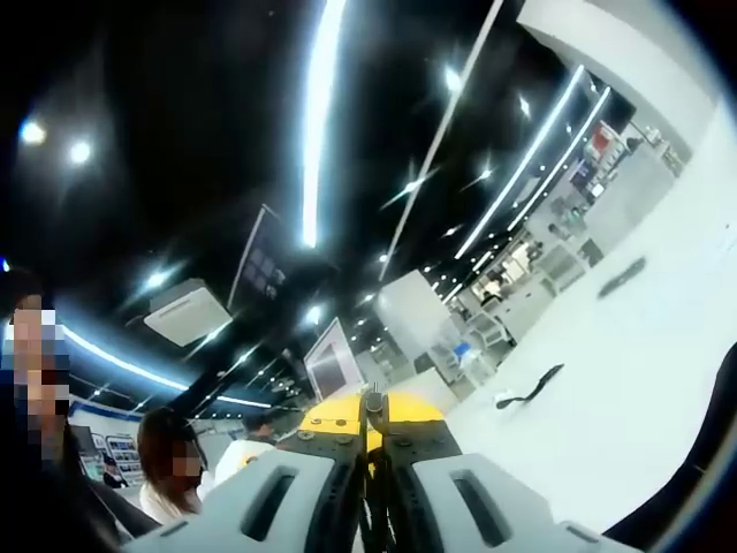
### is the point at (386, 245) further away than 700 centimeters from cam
no

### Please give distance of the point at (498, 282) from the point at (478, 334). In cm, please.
approx 192.0 centimeters

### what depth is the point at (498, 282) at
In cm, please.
The camera is 465.5 centimeters from the point at (498, 282).

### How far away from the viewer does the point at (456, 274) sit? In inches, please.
Close to 198.5 inches.

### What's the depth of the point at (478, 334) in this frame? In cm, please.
319.7 centimeters from the camera.

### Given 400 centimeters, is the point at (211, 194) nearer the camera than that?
yes

